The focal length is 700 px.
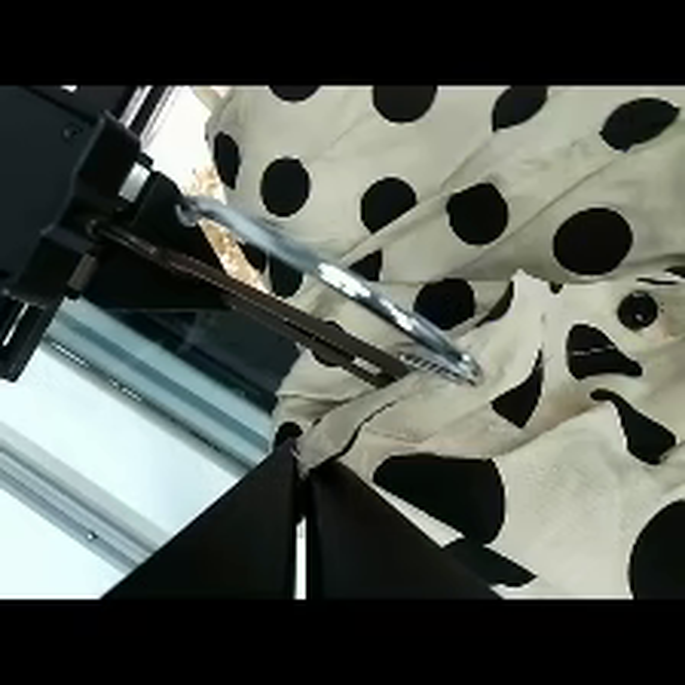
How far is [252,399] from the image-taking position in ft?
1.506

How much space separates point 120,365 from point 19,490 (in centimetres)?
12.1

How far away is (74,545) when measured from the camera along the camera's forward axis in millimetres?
501

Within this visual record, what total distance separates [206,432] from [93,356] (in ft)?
0.317

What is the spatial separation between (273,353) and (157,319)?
8.7 cm

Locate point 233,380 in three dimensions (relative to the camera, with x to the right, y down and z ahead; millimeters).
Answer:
(-42, 0, 462)

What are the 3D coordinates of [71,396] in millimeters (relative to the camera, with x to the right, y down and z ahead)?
(-158, 11, 492)

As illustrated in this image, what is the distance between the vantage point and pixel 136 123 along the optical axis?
1.426ft

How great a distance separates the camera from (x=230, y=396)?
1.529ft

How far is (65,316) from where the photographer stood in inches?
19.37

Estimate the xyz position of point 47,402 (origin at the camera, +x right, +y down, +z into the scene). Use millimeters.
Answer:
(-177, 16, 498)

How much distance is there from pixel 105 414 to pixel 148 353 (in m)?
0.052

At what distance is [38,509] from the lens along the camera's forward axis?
506mm

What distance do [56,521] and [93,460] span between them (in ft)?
0.178

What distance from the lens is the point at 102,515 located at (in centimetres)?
49.4

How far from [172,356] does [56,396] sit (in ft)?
0.300

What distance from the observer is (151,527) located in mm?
487

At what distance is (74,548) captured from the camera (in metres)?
0.501
